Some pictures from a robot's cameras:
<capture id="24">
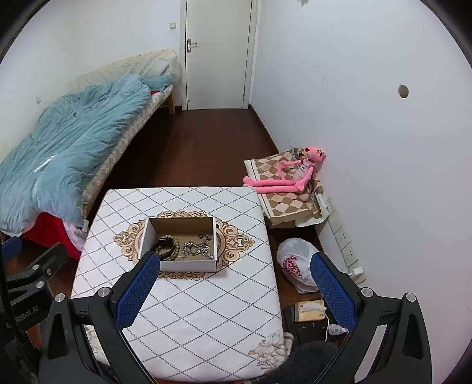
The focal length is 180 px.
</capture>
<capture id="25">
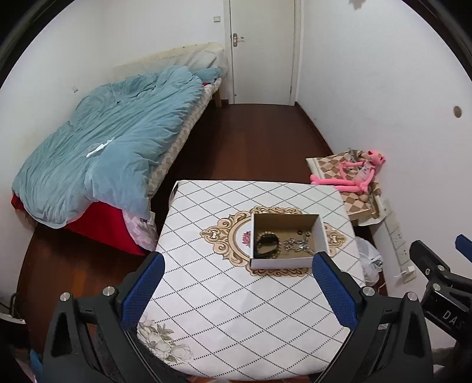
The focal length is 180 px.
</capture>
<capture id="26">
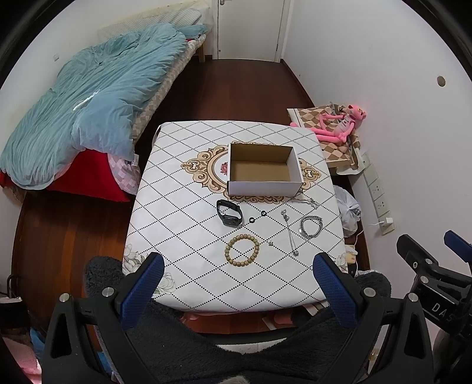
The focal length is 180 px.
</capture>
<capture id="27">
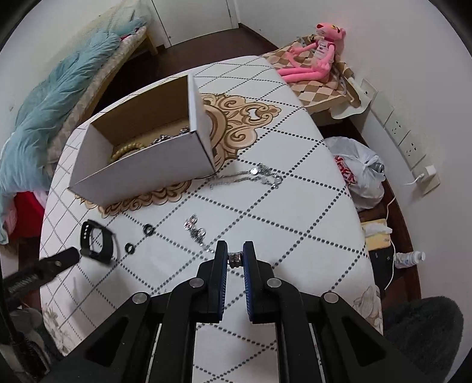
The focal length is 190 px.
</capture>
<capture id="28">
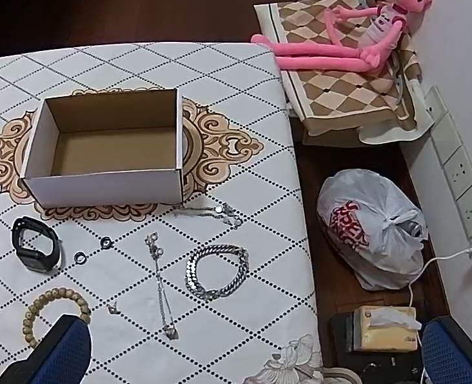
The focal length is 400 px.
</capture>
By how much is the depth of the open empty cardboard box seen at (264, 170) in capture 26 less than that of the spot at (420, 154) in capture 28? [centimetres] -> 39.4 cm.
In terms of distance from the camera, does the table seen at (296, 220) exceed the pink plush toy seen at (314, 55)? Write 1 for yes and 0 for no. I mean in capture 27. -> 0
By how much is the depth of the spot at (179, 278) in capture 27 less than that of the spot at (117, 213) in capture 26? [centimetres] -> 71.9 cm.
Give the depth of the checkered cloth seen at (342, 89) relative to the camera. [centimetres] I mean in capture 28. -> About 89.9 cm.
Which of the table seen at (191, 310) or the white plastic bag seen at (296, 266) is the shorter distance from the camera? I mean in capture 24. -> The table.
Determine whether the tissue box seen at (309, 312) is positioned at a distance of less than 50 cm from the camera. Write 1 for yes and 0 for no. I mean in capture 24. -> 0
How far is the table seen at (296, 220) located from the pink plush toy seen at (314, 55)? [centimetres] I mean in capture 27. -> About 73.4 cm.
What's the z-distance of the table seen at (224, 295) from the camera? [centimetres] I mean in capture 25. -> About 37.5 cm.
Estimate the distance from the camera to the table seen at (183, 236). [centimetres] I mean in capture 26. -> About 40.8 cm.
